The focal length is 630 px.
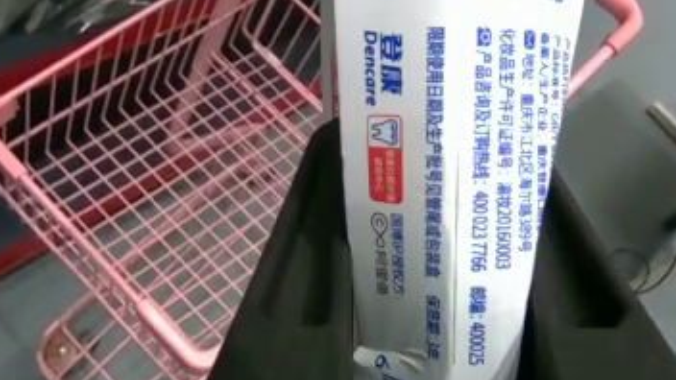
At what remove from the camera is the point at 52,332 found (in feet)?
3.485

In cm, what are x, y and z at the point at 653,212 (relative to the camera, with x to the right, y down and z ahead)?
(90.4, 6.4, 179.1)

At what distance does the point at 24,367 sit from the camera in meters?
1.156

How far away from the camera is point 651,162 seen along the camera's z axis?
1.893 meters

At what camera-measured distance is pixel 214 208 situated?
137.4 cm

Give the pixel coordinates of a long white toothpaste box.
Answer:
(456, 4)

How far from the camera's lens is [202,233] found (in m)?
1.349

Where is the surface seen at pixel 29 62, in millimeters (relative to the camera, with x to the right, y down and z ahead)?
(-409, -170, 847)

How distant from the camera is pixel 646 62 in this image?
2.142 metres

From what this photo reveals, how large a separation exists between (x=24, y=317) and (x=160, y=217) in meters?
0.319

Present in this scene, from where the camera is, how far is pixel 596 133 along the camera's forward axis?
1.877 metres

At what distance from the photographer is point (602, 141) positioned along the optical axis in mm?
1869
